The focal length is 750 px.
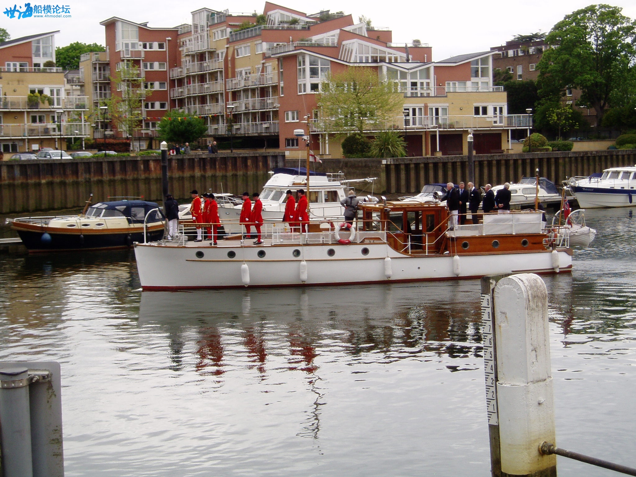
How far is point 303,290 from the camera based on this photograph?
21.8 meters

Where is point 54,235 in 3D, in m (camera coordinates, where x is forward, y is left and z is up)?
(31.20, 10.90, 0.12)

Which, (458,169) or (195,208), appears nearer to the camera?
(195,208)

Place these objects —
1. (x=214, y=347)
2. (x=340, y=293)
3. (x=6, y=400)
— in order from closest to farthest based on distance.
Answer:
(x=6, y=400)
(x=214, y=347)
(x=340, y=293)

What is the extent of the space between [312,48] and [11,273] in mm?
43793

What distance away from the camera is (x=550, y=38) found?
251 feet

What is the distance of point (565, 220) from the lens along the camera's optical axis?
2564 centimetres

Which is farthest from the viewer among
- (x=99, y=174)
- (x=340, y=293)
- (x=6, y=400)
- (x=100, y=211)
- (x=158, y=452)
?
(x=99, y=174)

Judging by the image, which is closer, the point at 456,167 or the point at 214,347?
the point at 214,347

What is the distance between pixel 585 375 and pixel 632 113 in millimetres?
66641

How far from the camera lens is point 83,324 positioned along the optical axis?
59.9 feet

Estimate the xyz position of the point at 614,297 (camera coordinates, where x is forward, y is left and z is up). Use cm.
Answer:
(2050, -807, -162)

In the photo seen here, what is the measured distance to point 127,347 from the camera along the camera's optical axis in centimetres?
1608

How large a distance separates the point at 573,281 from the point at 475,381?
11.2m

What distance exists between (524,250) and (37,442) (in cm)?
2027

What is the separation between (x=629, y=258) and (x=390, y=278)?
33.8ft

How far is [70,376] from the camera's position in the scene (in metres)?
13.8

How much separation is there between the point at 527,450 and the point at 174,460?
5.40m

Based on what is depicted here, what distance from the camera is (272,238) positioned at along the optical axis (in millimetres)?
21734

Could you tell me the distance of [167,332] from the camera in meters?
17.4

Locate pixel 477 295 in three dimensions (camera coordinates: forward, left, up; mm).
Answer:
(21141, -4467, -1608)

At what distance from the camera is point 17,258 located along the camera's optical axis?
31.1 metres
